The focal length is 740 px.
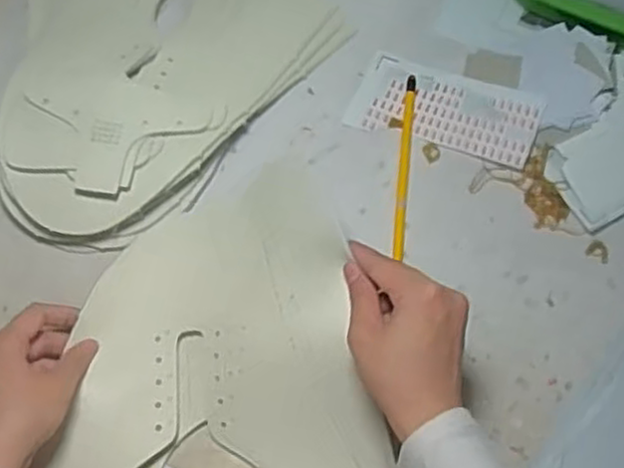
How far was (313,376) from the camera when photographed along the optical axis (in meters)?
0.48

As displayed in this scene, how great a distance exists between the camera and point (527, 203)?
1.884 feet

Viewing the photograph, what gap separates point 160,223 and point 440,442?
0.912 ft

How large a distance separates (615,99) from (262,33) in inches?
11.57

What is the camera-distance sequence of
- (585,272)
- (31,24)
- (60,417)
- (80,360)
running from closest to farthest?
(60,417) < (80,360) < (585,272) < (31,24)

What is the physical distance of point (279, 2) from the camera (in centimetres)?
64.4

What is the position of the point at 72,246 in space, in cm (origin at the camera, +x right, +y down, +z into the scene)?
(-17.8, 1.0, 55.1)

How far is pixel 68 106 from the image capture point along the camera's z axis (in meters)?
0.55

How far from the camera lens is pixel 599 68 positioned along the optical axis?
0.59 m

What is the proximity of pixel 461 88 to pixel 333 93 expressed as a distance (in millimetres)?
105

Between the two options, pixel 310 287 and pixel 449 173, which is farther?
pixel 449 173

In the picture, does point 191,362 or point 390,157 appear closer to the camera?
point 191,362

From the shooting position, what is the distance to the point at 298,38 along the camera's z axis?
2.049ft

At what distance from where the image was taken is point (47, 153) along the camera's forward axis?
540 mm

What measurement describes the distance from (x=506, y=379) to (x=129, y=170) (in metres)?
0.31

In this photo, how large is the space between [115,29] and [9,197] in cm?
16.7

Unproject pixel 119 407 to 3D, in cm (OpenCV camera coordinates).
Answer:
(-13.0, 11.8, 49.3)

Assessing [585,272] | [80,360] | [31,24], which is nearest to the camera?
[80,360]

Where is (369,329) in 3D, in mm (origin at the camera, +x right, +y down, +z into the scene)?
(33, 54, 415)

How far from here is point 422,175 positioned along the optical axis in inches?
23.04

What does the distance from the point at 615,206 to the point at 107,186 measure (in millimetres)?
384

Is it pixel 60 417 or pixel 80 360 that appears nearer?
pixel 60 417

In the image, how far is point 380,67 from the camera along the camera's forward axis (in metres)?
0.62
